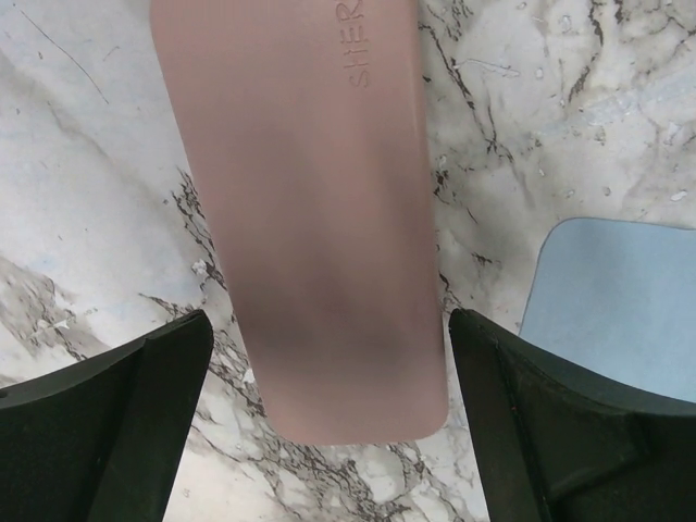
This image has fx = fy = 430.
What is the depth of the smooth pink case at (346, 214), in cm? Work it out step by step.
Actual size ≈ 6.6 cm
Edges: (209, 226), (431, 208)
Apparent size = √((431 - 209)² + (226 - 208)²) = 223 px
Distance = focal length · actual size / apparent size = 430 · 6.6 / 223 = 12.7 cm
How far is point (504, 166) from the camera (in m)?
0.144
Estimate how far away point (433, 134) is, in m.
0.141
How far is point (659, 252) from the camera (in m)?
0.151
